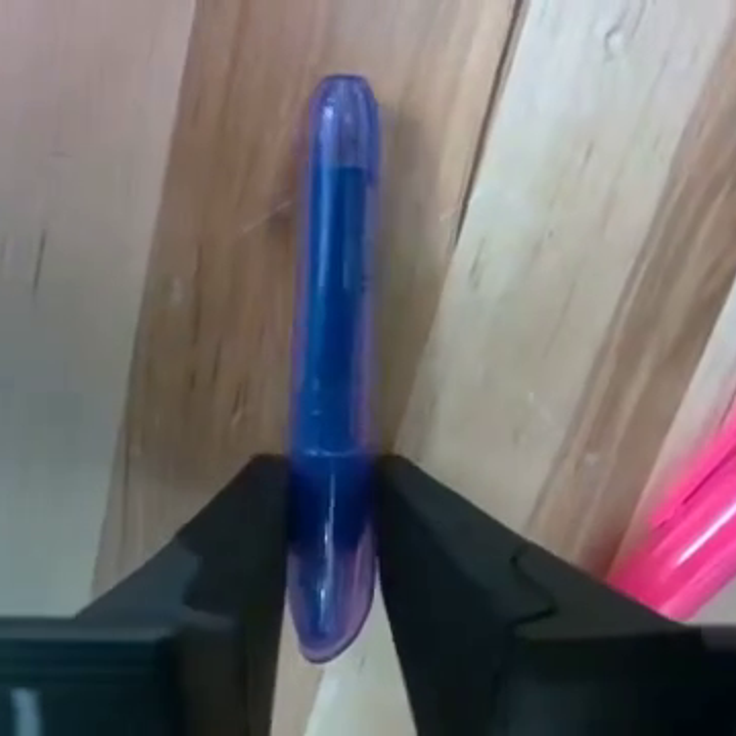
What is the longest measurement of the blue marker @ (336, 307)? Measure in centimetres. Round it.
Approx. 8 cm.
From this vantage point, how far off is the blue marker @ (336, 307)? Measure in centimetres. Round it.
Approx. 8 cm.
